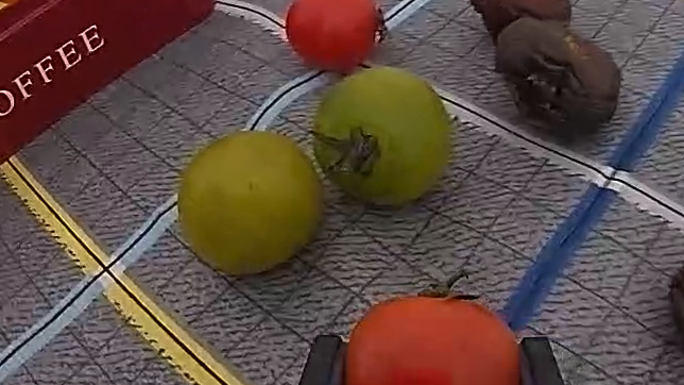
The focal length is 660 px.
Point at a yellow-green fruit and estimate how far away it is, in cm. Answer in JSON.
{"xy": [249, 203], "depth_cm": 14.9}
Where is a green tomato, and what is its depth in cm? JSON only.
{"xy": [383, 127], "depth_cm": 15.9}
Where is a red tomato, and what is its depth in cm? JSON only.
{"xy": [431, 367], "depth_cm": 10.2}
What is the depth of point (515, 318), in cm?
15.4
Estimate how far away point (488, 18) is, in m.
0.21
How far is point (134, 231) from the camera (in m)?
0.18
